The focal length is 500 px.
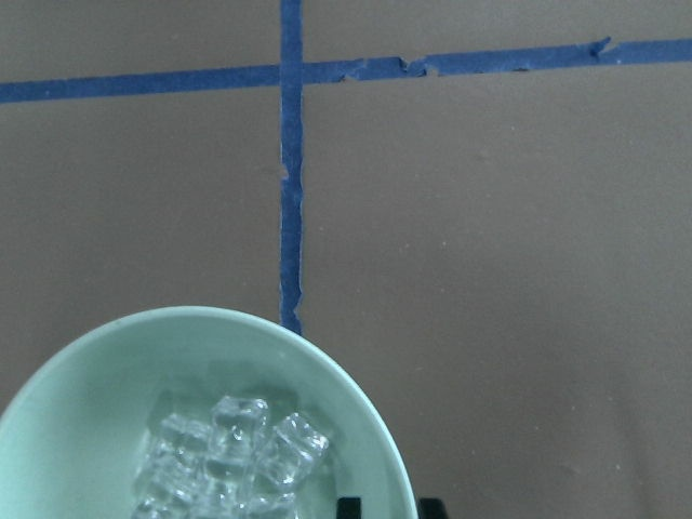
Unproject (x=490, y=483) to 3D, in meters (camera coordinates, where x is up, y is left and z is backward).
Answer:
(-0.087, -0.055, -0.192)

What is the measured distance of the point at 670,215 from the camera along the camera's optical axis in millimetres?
199

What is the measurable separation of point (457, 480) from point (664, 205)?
0.447ft

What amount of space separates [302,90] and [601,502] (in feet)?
0.673

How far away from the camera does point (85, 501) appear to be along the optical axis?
18.3 centimetres

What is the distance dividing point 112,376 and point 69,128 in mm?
123

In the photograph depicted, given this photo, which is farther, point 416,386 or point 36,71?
point 36,71

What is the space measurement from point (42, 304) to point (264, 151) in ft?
0.388

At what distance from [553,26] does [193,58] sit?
0.159 m

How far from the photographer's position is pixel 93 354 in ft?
0.546

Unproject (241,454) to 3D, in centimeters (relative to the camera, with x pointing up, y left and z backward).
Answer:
(-7.5, 4.0, -19.0)

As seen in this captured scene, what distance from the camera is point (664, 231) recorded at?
0.650 feet

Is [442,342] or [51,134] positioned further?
[51,134]

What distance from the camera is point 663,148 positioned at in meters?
0.202

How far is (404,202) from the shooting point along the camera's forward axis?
0.688ft

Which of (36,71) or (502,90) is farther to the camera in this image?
(36,71)

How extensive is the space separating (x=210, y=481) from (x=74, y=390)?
0.199 feet

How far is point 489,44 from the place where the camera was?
0.706 ft

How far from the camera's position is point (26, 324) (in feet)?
0.718

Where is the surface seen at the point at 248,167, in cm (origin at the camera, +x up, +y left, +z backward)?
(4.0, 4.3, -21.9)

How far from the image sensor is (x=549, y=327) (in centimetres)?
19.8
